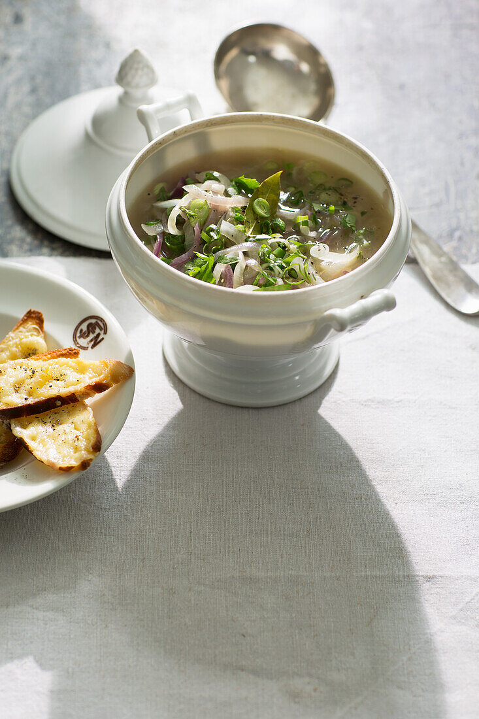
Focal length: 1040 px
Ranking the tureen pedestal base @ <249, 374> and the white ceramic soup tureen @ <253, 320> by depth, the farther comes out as the tureen pedestal base.
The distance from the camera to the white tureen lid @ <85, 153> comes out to 94.3 cm.
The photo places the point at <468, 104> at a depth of 108.8 cm.
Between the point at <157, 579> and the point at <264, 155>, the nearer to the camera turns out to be the point at <157, 579>.
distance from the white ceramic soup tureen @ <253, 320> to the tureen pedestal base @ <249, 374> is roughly 12.1 cm
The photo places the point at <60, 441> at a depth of 66.8 cm.
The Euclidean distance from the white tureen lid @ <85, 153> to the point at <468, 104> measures 41.4 cm.
